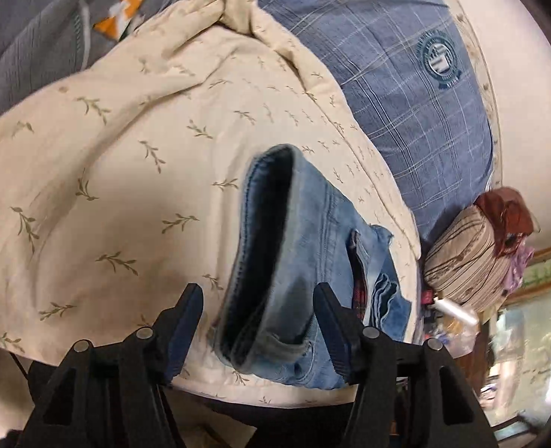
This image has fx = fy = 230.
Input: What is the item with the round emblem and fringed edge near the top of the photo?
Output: It is a blue checked cloth, possibly a blanket or throw.
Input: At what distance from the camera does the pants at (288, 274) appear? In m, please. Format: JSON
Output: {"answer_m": 0.145}
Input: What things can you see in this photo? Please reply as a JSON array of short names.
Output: ["cream bedding with a sprig pattern", "crumpled blue denim garment", "blue checked cloth with a round emblem", "grey fabric with an orange patch", "striped pillow or cushion", "reddish-brown bundled item"]
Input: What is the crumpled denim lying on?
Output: The crumpled denim is lying on the cream bedding with a sprig pattern.
